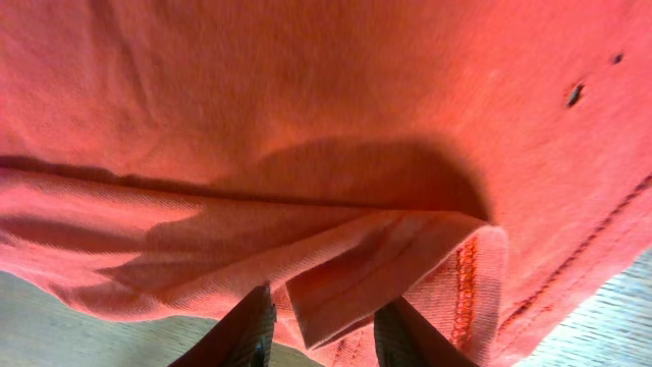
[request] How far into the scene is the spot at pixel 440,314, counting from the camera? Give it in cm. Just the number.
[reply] 11.7
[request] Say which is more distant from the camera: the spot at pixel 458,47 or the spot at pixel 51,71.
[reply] spot at pixel 51,71
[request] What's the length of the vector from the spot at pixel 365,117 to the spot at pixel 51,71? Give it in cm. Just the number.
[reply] 11.4
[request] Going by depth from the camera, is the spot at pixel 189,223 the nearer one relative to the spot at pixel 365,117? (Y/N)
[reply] N
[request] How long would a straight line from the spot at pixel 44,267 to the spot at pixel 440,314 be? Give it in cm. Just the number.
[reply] 17.0
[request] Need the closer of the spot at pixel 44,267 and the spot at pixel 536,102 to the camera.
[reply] spot at pixel 536,102
